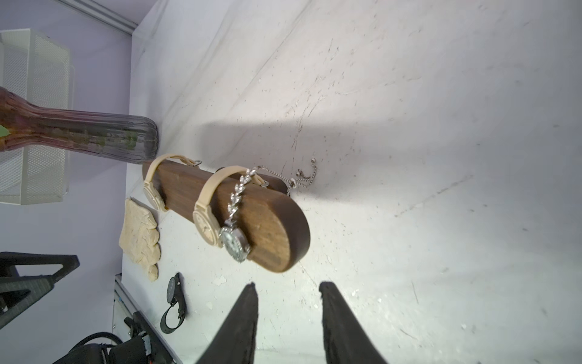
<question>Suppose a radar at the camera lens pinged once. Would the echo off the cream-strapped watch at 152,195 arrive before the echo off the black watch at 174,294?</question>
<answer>yes</answer>
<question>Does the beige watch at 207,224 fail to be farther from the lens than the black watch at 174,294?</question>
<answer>yes</answer>
